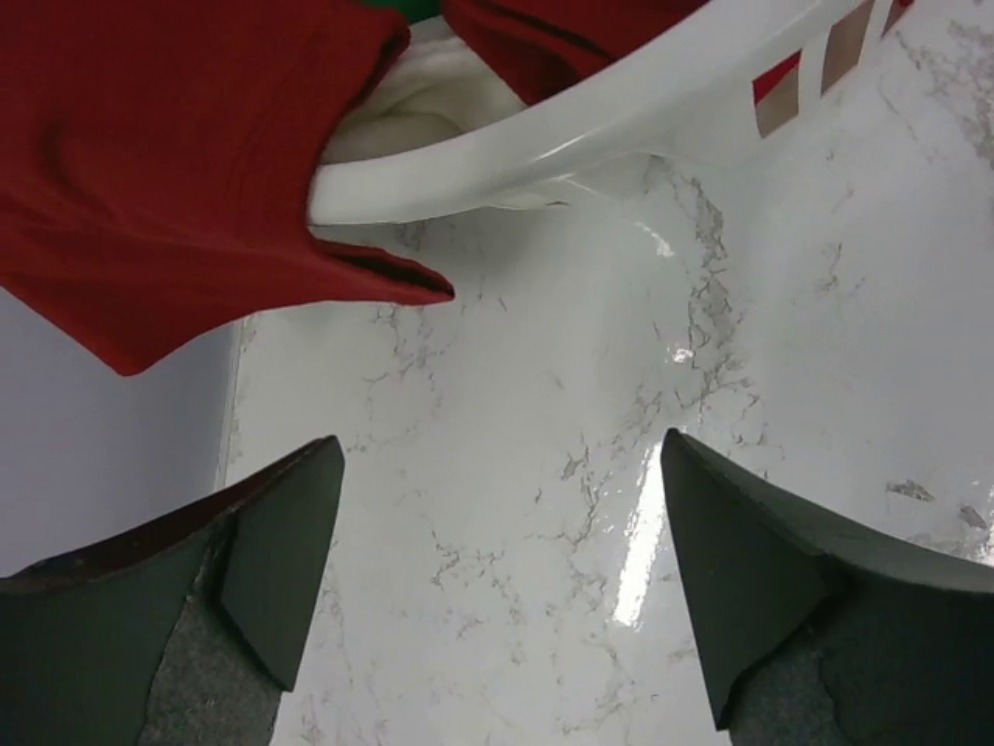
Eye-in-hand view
Seen from the wrist camera, the fabric at pixel (440,94) is offset from the fingertips by 0.6in to the left.
Seen from the wrist camera, the red cloth at pixel (129,187) is offset from the fingertips by 3.9in to the left.
Ignoring sideways offset, the fabric at pixel (440,94) is ahead of the fingertips along the approach axis by 2.7in.
